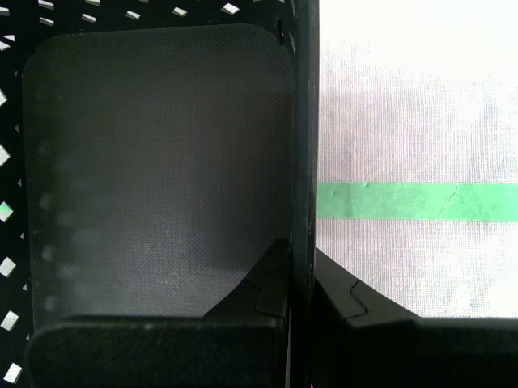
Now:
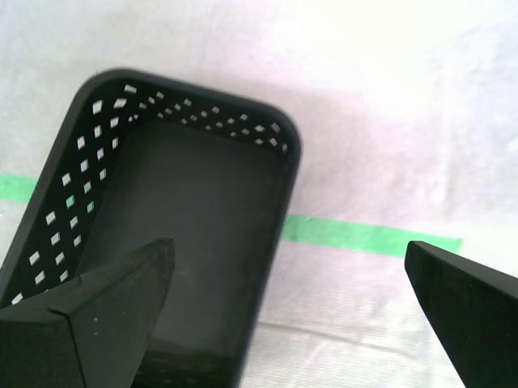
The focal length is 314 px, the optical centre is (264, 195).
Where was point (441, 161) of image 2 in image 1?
out of view
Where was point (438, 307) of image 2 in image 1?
on the gripper
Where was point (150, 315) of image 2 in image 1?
on the gripper
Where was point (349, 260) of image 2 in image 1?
[429, 235]
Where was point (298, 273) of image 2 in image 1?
[360, 260]
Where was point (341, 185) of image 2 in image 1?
[406, 132]
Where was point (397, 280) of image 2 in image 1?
[505, 254]
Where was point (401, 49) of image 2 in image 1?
out of view
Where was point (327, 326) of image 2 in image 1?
hidden
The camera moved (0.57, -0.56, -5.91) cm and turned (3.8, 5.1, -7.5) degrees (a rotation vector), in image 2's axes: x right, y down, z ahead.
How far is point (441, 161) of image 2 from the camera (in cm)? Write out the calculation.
Match in image 1: out of view, so can't triangulate
Estimated depth ≈ 23.2 cm
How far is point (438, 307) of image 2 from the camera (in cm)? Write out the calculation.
Match in image 1: it moves with the camera, so can't triangulate
Estimated depth ≈ 8.9 cm
